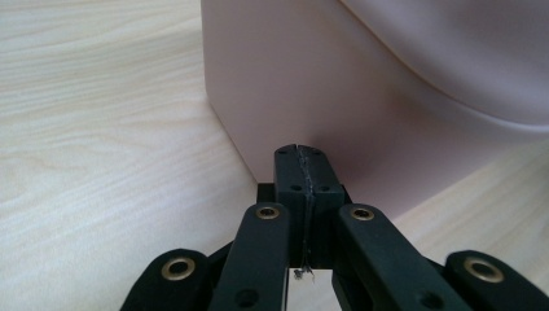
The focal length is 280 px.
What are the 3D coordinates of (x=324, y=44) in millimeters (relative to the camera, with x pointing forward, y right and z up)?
(78, 14, 31)

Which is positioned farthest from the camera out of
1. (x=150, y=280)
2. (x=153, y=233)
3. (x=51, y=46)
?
(x=51, y=46)

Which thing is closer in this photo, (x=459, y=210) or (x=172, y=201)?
(x=172, y=201)

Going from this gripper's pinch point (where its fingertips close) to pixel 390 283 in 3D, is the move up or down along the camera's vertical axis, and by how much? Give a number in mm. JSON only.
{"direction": "down", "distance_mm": 17}

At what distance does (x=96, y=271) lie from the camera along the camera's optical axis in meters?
0.139

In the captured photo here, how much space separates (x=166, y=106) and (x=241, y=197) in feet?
0.287

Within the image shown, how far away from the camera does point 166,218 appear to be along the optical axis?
0.520ft

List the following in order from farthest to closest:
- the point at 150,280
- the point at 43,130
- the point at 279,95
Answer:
the point at 43,130 → the point at 279,95 → the point at 150,280

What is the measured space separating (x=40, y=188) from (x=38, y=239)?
2.9cm

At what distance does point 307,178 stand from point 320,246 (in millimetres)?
21

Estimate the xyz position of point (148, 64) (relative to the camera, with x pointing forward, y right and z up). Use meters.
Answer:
(0.220, -0.098, 0.071)

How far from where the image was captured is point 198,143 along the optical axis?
188 mm

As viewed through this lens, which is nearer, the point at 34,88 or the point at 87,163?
the point at 87,163

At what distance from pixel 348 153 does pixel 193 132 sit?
13.1 cm

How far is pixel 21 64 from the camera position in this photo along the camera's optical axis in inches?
7.82

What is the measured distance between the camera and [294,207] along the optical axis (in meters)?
0.081

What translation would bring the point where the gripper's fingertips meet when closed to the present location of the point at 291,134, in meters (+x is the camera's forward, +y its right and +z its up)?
(0.003, -0.003, 0.015)

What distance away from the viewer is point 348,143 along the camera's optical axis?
8.7cm

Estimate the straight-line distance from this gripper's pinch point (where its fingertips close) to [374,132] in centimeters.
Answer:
4.1

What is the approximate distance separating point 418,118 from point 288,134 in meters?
0.059

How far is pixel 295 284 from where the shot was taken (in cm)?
14.6

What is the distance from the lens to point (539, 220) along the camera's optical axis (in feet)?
0.658

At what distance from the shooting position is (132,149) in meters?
0.178

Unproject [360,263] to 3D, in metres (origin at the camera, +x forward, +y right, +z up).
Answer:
(0.062, 0.019, -0.024)

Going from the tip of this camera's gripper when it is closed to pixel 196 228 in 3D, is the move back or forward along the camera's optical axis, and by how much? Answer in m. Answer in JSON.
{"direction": "forward", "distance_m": 0.046}

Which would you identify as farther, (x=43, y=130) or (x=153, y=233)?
(x=43, y=130)
